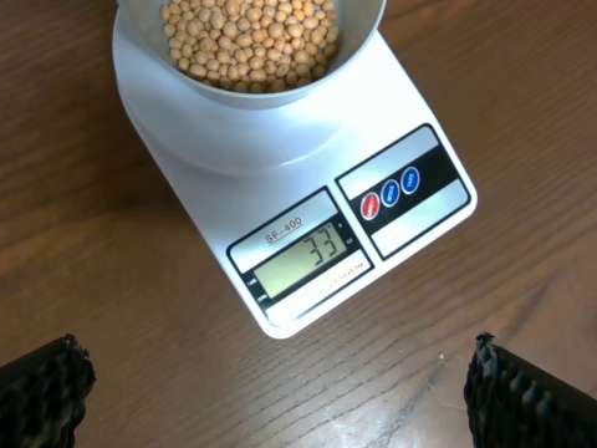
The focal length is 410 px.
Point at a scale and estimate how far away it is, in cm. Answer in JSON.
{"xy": [321, 184], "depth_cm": 22.8}
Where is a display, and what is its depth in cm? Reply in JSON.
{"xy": [310, 254], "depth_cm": 22.6}
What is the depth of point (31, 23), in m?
0.247
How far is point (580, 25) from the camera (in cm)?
27.6
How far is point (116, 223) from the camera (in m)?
0.237
